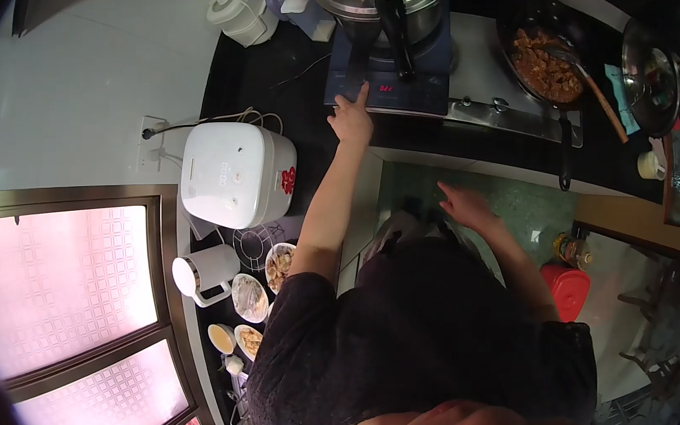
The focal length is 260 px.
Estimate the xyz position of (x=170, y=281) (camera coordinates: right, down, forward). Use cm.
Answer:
(-65.1, 27.1, 80.7)

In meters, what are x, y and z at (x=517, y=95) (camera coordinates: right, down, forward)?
(0.533, -0.349, 0.579)

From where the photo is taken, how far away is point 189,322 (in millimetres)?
892

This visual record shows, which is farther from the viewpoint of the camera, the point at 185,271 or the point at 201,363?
the point at 201,363

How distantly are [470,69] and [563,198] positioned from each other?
1336 millimetres

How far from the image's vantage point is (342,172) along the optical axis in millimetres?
480

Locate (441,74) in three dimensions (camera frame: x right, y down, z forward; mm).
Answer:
(235, -322, 504)

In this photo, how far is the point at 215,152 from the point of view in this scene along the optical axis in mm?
638

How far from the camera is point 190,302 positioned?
0.90 meters

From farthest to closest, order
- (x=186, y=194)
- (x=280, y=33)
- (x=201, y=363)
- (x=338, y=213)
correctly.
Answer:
(x=201, y=363)
(x=280, y=33)
(x=186, y=194)
(x=338, y=213)

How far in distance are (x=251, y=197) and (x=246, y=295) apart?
0.46 m

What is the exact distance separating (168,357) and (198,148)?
869 mm

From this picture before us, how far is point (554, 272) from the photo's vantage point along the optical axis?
44.28 inches

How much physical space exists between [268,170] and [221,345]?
82.4 cm

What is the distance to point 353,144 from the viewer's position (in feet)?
1.60

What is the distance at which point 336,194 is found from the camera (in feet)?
1.53

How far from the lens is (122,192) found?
616 millimetres

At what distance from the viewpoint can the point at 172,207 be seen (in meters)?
0.80

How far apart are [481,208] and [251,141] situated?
54.2 cm

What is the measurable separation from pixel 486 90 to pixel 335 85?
1.434 feet

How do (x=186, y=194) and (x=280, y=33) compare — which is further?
(x=280, y=33)

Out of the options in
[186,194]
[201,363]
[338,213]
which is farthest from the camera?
[201,363]

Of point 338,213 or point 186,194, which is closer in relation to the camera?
point 338,213
